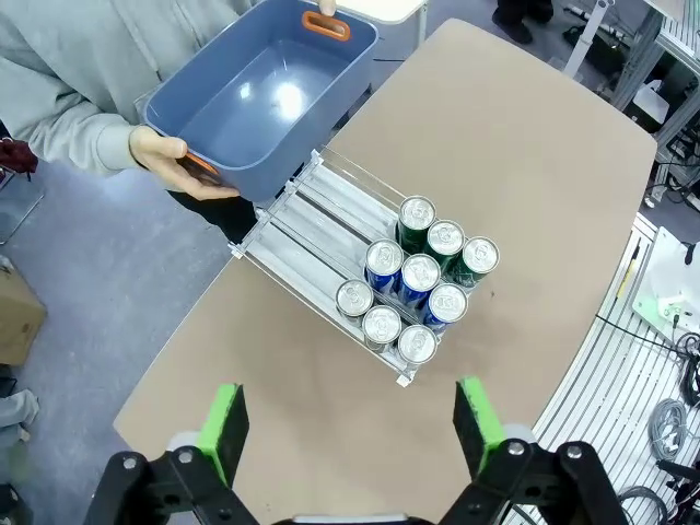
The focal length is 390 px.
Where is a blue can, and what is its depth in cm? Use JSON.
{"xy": [445, 306], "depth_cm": 49.8}
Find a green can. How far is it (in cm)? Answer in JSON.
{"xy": [417, 213], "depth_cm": 53.8}
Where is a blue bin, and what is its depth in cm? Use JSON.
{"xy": [260, 97], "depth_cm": 52.4}
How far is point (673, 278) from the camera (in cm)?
65.7
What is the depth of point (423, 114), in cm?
74.6
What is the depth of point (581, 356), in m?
0.722
